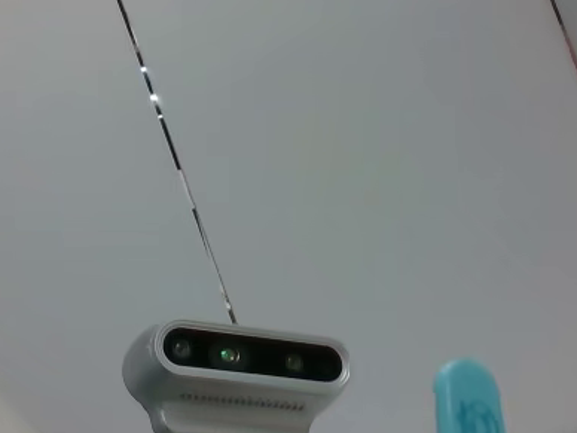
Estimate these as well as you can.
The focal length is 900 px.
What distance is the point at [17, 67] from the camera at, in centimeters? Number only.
80.4

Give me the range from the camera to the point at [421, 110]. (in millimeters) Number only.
860

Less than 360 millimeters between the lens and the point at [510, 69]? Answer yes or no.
No.

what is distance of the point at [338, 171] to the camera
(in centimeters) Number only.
84.7

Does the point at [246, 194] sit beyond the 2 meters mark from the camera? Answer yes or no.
No.

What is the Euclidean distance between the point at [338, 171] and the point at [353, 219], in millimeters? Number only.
47

